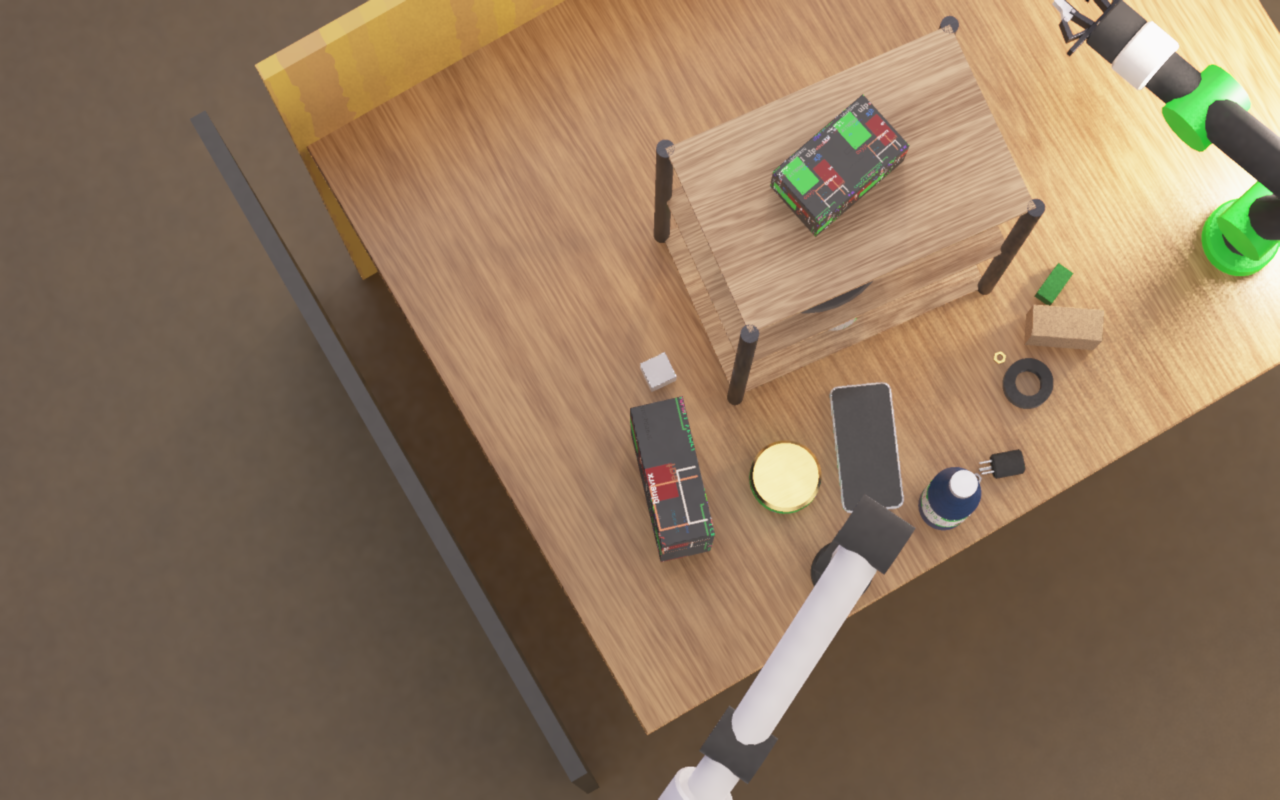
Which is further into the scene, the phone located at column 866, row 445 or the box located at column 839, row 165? phone
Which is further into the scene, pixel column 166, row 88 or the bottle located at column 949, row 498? pixel column 166, row 88
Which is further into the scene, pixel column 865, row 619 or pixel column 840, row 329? pixel column 865, row 619
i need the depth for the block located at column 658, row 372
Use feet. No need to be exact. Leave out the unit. 12
